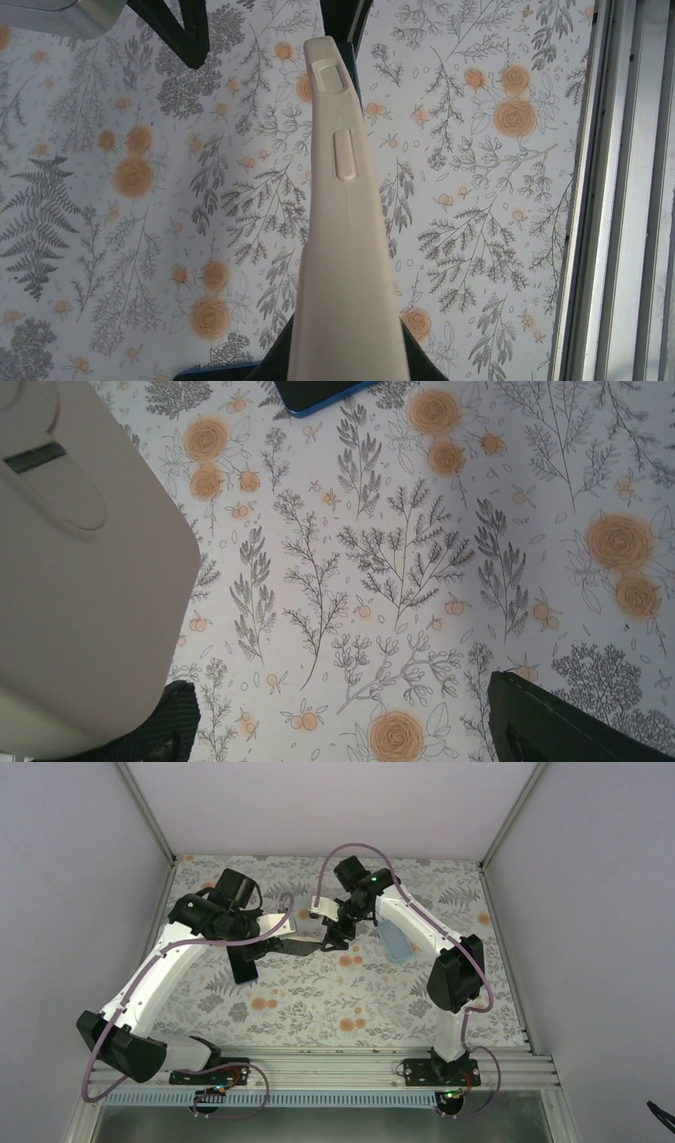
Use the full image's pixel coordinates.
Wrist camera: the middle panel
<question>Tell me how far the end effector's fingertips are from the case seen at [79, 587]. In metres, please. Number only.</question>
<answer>0.067</answer>
